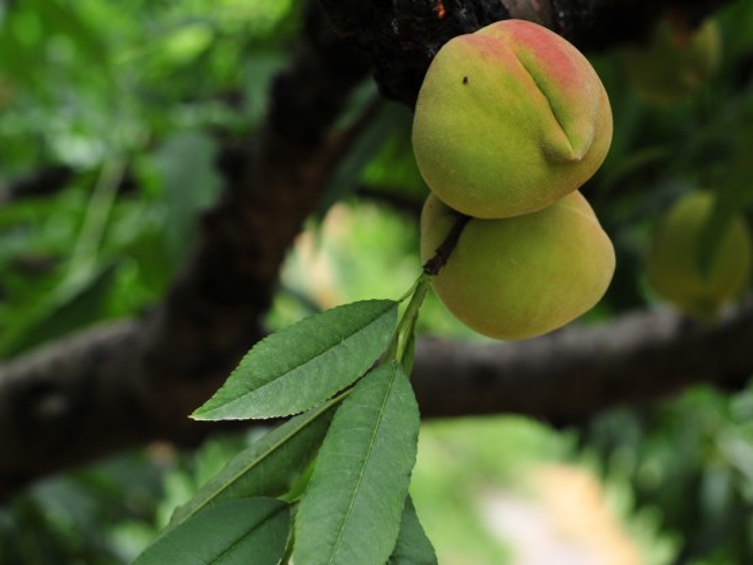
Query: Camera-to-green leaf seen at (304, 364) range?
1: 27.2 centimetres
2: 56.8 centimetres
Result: 2
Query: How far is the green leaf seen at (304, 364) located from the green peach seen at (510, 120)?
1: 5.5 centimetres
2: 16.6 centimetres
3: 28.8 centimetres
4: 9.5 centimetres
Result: 4
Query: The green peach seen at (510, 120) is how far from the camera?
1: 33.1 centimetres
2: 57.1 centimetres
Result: 2
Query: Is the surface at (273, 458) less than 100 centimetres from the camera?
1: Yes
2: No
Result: 1
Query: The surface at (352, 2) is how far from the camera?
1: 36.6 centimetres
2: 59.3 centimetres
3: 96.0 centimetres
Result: 2
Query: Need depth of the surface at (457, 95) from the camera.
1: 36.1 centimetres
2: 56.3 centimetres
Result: 2
